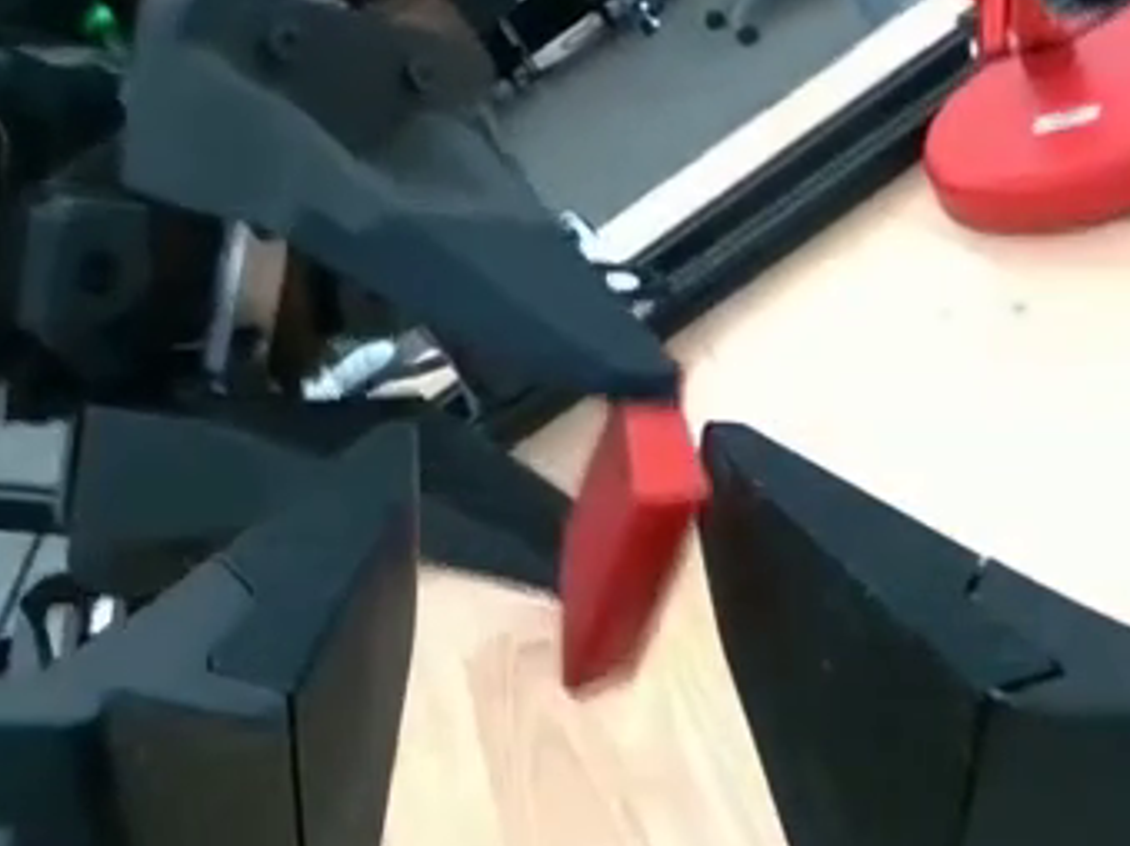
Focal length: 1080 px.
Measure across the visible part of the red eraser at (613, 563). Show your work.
Real span ≈ 2.9 cm
Endpoints: (567, 681), (676, 408)
Span in the image = √((676 - 567)² + (681 - 408)²) = 294 px
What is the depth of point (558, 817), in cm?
35.9
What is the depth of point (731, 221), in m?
0.60
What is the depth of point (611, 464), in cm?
10.6
